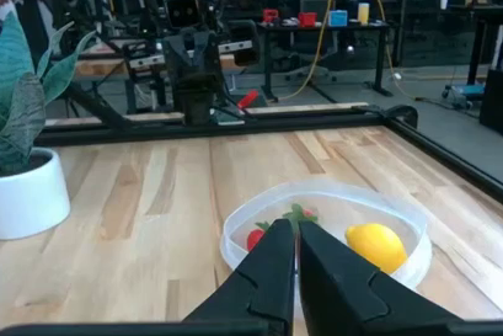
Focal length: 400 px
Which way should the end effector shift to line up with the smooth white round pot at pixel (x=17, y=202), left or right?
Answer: Left.
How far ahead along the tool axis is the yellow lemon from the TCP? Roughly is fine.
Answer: 215 millimetres.
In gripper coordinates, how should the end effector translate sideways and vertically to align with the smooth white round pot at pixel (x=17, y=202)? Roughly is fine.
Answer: 278 millimetres left / 127 millimetres down.
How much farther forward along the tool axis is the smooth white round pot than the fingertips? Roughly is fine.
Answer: 289 millimetres.
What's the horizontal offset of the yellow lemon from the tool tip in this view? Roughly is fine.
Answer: 83 millimetres right.
